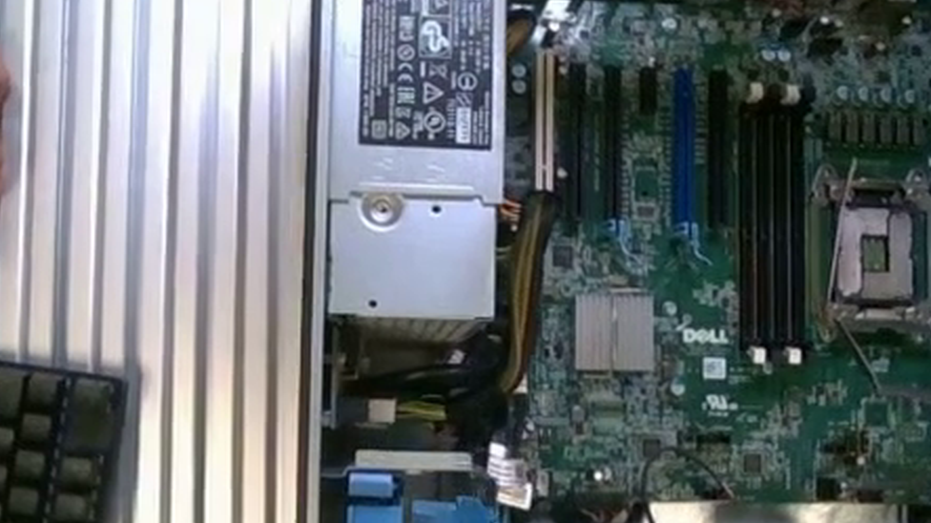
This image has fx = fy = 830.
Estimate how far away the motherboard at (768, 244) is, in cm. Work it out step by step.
True span ≈ 28.2 cm
Edge pixels: (768, 5), (768, 500)
Apparent span = 500 - 5 = 495 px
Distance = focal length × true span / apparent span = 830 × 28.2 / 495 = 47.3 cm
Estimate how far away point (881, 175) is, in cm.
47.1
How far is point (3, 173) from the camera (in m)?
0.461
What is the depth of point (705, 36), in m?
0.469
